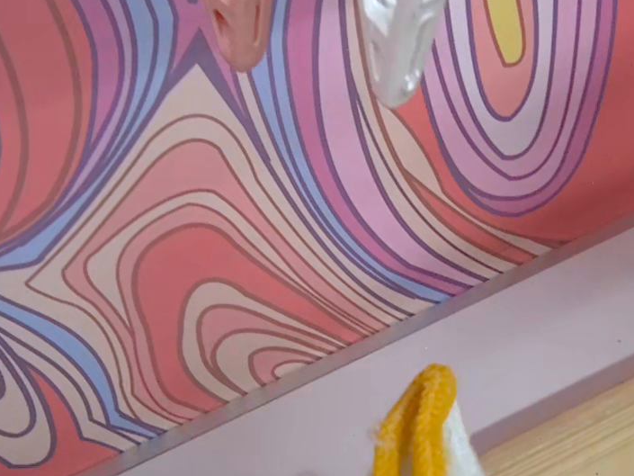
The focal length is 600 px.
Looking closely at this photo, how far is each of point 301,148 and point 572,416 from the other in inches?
10.69

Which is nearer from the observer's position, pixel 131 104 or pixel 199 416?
pixel 131 104

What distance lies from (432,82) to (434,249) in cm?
14.4

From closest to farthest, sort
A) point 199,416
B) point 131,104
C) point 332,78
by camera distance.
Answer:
point 131,104 < point 332,78 < point 199,416

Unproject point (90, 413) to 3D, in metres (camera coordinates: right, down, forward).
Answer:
(-0.185, 0.140, 0.522)

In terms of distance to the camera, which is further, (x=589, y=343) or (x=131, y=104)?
(x=589, y=343)

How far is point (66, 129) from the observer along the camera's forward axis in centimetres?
43.2

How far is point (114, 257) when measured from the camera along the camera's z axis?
18.74 inches

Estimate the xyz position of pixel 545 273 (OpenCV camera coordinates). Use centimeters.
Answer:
(22.0, 3.2, 55.0)

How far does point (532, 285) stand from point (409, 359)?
0.137 metres

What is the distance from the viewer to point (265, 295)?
527 mm

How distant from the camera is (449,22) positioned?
1.539 ft

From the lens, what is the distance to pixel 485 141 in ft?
1.714

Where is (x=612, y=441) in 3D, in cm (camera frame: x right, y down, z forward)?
(20.6, 13.2, 38.0)

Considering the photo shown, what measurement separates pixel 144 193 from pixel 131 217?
0.020 m

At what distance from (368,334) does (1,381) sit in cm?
30.2

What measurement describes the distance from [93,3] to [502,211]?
35.9 cm

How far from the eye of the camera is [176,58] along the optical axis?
0.433 meters

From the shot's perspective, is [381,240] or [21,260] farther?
[381,240]

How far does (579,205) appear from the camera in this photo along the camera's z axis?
0.581 metres

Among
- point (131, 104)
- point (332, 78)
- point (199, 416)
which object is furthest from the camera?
point (199, 416)

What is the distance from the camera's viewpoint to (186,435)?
54.1cm

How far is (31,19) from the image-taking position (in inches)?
15.87
